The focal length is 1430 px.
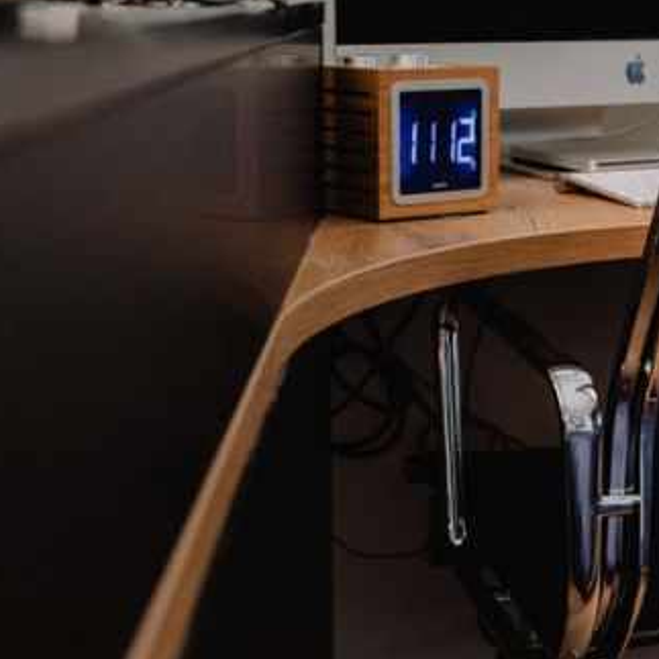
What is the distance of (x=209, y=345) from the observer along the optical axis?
1.57ft

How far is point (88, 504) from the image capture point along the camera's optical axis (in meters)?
0.28

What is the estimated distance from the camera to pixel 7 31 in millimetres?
229

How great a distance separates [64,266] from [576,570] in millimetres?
875

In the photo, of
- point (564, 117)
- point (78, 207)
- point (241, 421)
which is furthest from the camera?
point (564, 117)

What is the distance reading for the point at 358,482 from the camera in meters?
1.87

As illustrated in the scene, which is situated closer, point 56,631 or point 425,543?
point 56,631

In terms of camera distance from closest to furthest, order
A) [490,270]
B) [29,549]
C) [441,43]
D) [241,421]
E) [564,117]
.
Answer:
[29,549] → [241,421] → [490,270] → [441,43] → [564,117]

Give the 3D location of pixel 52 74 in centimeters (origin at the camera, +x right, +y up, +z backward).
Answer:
(-5, 4, -25)

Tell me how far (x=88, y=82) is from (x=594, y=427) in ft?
2.69

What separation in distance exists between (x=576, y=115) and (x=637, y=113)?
102mm

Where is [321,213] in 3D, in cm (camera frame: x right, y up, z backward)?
(-1, 11, -133)

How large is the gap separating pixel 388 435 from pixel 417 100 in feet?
2.21

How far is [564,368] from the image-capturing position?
108 cm

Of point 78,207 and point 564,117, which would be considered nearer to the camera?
point 78,207

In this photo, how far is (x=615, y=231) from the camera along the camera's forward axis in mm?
1209

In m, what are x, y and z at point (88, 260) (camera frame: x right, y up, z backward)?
(-0.05, 0.01, -0.29)

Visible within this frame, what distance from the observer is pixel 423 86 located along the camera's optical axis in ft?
4.22

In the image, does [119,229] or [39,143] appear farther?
[119,229]

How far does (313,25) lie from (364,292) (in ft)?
1.00

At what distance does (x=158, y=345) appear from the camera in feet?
1.21

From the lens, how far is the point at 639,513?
1.08 metres

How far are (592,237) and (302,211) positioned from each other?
0.26 m
